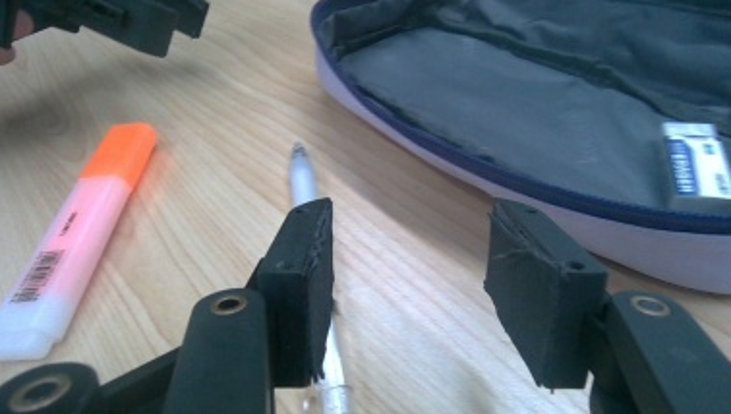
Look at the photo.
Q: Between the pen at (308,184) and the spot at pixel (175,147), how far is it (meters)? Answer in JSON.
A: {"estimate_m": 0.094}
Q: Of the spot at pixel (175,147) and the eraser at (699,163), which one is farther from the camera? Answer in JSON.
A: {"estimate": "spot at pixel (175,147)"}
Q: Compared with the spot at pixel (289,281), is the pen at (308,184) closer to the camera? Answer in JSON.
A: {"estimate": false}
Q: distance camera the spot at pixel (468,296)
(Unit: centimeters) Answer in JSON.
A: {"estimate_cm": 15.0}
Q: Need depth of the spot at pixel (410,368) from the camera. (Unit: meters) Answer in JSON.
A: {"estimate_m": 0.136}
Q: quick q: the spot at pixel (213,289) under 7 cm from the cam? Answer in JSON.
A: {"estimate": false}
